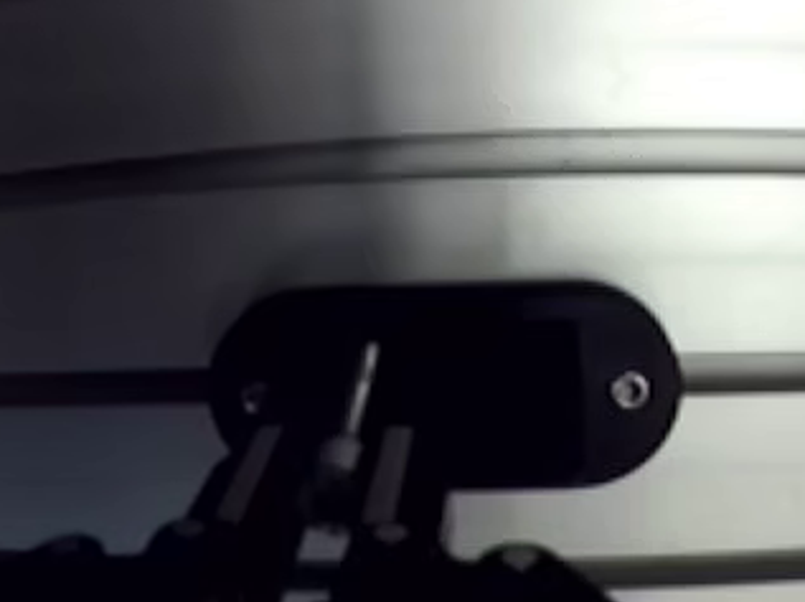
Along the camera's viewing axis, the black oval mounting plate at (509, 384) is 20.5 cm out.
